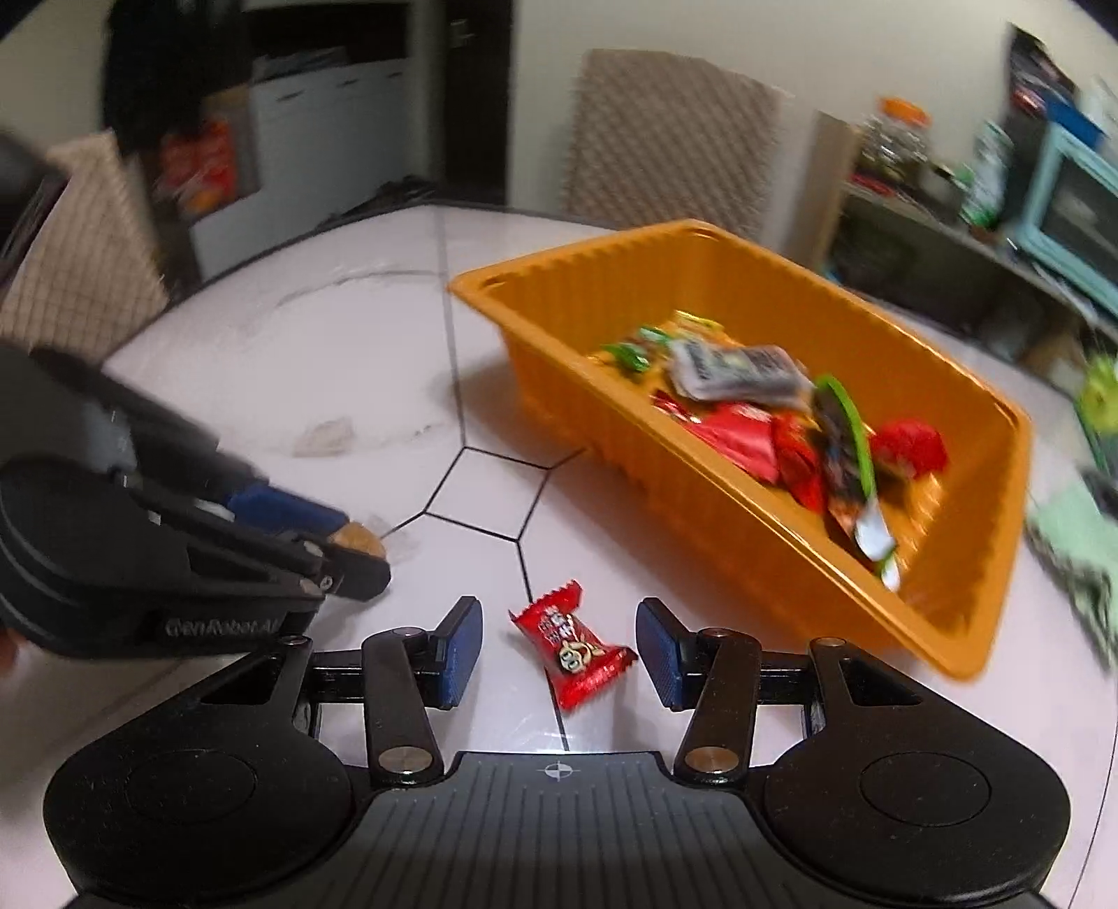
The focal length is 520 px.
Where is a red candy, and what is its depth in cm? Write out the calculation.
Location: (580, 664)
Edge pixels: (549, 593), (601, 688)
Size in pixels = √((601 − 549)² + (688 − 593)²) = 108 px
True size ≈ 3.8 cm
Depth = focal length × true size ÷ size in pixels = 520 × 3.8 ÷ 108 = 18.3 cm
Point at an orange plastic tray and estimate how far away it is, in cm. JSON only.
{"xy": [557, 304], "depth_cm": 28.1}
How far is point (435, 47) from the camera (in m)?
2.144
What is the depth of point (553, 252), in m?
0.271
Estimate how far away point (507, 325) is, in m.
0.214
